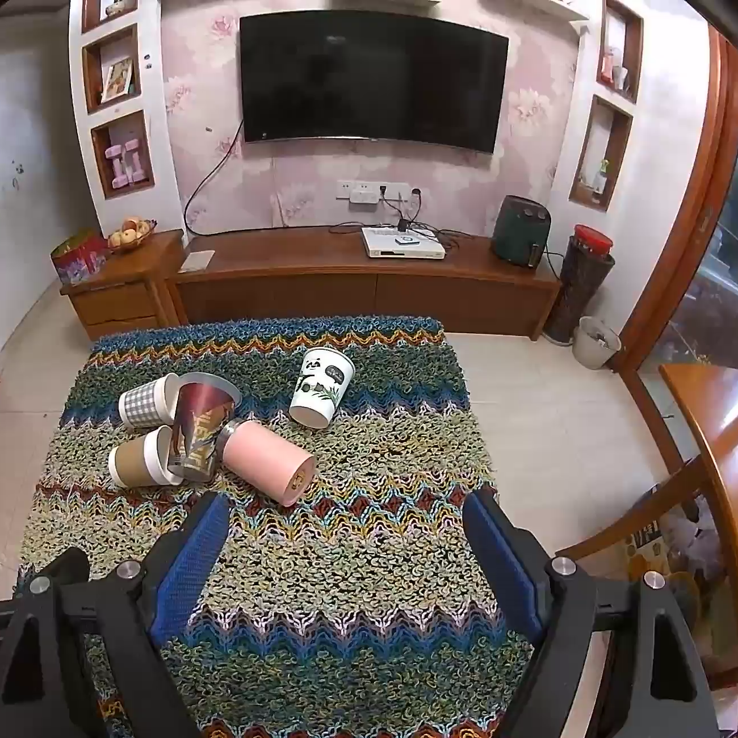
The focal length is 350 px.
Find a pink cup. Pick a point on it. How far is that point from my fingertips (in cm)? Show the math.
Where the fingertips would meet: pixel (349, 497), depth ≈ 12.9 cm
Pink cup: pixel (261, 457), depth ≈ 35.7 cm
Forward = object depth - fingertip depth = 35.7 - 12.9 = 22.8 cm
Right of the fingertips ≈ -9.0 cm
Down from the fingertips ≈ 2.2 cm
Total distance = √(forward² + right² + down²) = √(22.8² + (-9.0)² + 2.2²) = 24.6 cm
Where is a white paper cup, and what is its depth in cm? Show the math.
Location: (327, 372)
Edges: (300, 423), (336, 349)
Apparent size = √((336 - 300)² + (423 - 349)²) = 82 px
True size ≈ 10.3 cm
Depth = focal length × true size / apparent size = 350 × 10.3 / 82 = 44.0 cm
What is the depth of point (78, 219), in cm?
193.3
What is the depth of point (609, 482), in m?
1.107
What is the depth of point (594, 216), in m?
1.293
